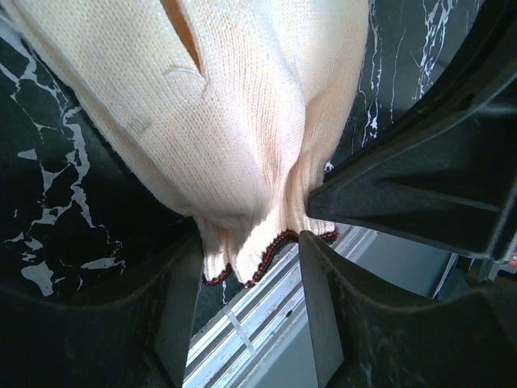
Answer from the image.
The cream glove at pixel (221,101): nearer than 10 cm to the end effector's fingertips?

yep

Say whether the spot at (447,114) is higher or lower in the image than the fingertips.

higher

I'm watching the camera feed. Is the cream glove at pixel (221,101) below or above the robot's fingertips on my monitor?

above

